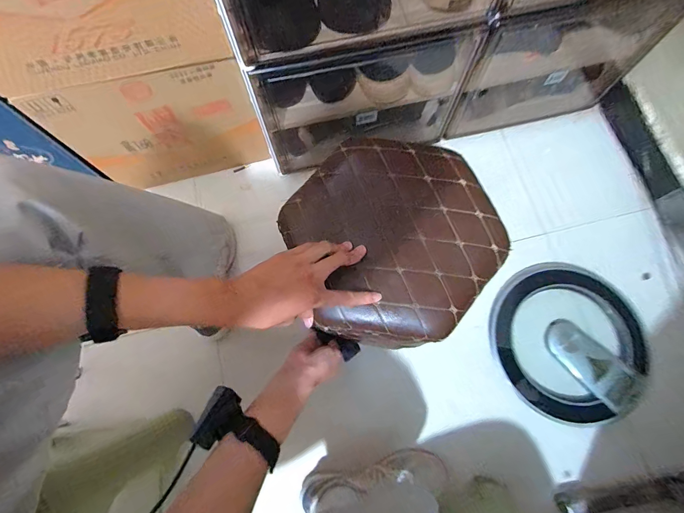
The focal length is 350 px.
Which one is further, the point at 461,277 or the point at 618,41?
the point at 618,41

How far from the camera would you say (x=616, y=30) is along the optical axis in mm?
773

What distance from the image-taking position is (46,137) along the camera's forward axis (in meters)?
0.67

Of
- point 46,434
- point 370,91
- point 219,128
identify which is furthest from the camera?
point 219,128

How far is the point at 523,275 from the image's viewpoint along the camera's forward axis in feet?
2.74

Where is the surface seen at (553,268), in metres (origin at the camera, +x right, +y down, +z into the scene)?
(0.492, 0.027, 0.818)

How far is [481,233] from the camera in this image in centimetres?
46.9

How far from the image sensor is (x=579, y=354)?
2.521 feet

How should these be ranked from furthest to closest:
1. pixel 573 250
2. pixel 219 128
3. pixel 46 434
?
pixel 573 250 → pixel 219 128 → pixel 46 434

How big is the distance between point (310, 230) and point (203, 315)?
0.20 metres

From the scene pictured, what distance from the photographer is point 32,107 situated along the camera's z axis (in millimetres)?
603

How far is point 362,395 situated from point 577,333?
1.619 ft

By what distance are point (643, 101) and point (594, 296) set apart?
1.656 ft

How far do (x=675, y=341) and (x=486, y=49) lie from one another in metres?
0.87

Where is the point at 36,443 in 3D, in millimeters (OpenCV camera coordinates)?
(-336, 206, 387)

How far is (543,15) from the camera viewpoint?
60.3 cm

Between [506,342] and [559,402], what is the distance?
0.502 feet

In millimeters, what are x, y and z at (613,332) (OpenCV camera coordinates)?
(600, 168, 777)

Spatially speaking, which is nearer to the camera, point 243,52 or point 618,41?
point 243,52

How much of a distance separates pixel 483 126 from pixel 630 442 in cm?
88.0

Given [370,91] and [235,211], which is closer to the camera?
[370,91]

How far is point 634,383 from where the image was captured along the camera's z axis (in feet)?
2.48

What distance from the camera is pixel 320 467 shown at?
2.406 ft
